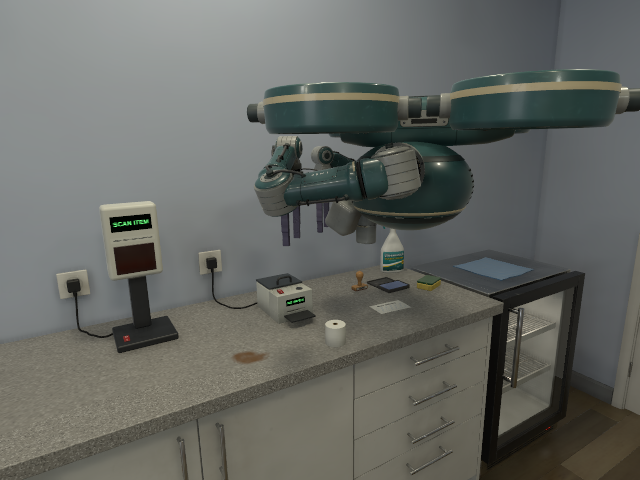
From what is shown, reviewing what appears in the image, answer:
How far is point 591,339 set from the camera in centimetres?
241.0

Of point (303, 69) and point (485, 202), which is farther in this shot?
point (485, 202)

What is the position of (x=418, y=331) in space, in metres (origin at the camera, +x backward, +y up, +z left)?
(-1.283, -0.285, -0.307)

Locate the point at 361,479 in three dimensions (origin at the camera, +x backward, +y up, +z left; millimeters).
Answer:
(-1335, -775, -134)

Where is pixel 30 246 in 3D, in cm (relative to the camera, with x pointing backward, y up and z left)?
(-124.1, -2.0, 87.1)

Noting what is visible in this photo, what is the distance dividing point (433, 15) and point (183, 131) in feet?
4.126

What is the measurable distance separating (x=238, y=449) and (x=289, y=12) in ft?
4.771

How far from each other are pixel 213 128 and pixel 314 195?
811 millimetres

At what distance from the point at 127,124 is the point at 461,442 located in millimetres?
1655

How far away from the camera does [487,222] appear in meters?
2.338

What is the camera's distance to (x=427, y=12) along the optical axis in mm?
1842

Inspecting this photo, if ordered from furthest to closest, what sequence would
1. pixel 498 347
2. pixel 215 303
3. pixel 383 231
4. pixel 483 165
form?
pixel 483 165
pixel 383 231
pixel 498 347
pixel 215 303

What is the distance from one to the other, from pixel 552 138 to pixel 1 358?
2779mm

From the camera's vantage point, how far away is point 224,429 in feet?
3.400

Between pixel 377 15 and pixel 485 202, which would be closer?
pixel 377 15

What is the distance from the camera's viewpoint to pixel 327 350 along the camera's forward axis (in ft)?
3.843

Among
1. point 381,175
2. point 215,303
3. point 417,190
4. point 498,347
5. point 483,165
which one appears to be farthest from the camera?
point 483,165

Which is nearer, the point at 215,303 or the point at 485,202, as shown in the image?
the point at 215,303

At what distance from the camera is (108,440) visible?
0.853 metres

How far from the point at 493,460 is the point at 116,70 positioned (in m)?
2.097

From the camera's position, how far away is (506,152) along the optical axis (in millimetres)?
2308

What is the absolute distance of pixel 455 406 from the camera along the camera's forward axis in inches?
60.05

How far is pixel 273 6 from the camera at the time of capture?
148.2 cm
